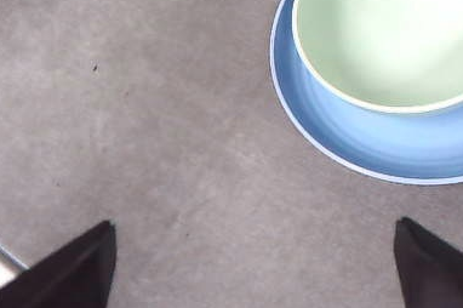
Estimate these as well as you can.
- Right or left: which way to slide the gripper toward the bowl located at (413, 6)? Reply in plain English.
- To grasp the bowl located at (413, 6), the jaws have to slide right.
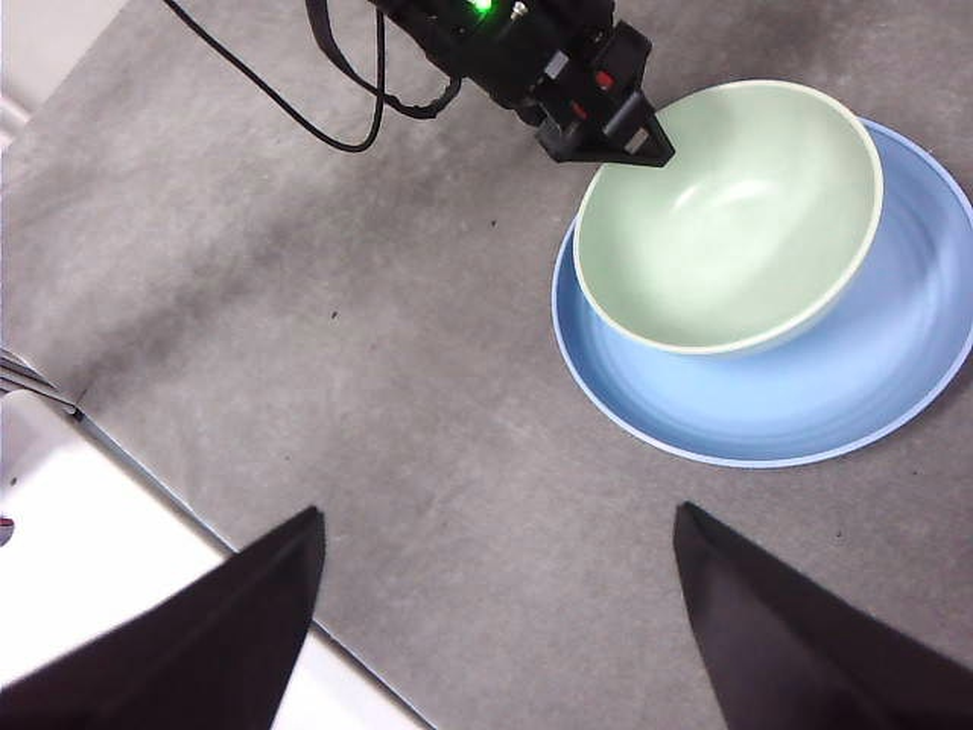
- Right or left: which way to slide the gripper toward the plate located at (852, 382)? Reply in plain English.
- To grasp the plate located at (852, 382), the jaws have to slide right.
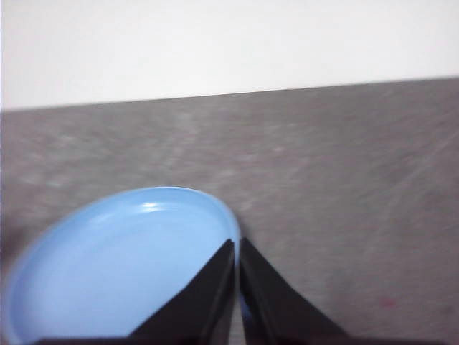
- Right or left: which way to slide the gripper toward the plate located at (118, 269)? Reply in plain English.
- To grasp the plate located at (118, 269), the jaws have to slide left.
